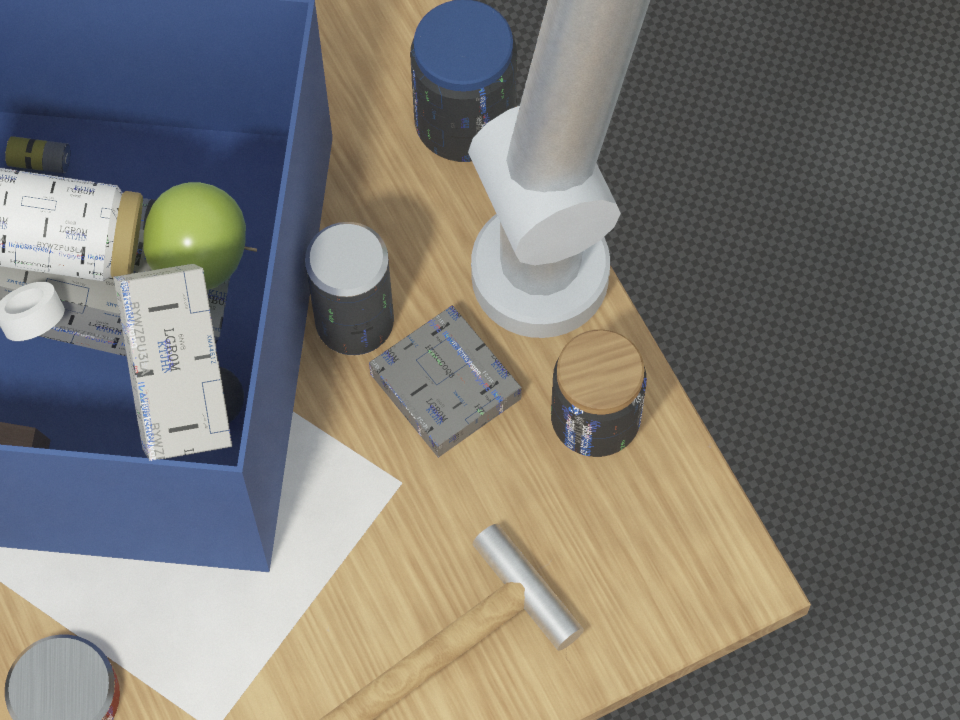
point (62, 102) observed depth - 1.99 m
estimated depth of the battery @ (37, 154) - 1.98 m
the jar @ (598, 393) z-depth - 1.80 m
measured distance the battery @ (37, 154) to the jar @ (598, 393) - 0.54 m
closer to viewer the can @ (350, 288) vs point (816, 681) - The can @ (350, 288)
